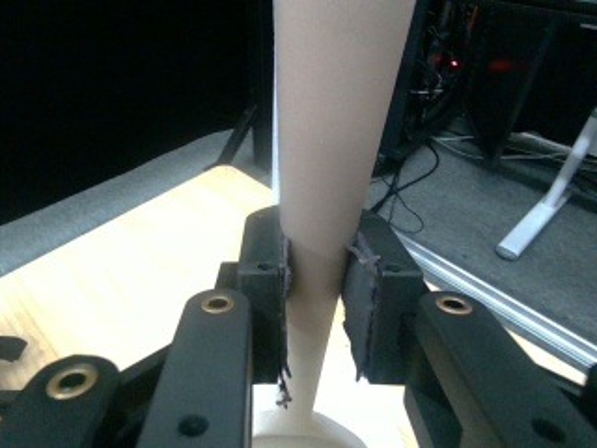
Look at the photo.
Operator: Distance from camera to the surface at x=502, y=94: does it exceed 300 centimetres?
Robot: no
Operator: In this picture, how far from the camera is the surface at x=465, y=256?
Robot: 136 centimetres
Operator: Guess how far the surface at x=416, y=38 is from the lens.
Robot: 149 centimetres
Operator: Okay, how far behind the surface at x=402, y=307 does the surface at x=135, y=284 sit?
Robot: 40 centimetres
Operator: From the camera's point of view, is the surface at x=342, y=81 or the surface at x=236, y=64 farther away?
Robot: the surface at x=236, y=64
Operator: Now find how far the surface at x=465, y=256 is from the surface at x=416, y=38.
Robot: 80 centimetres
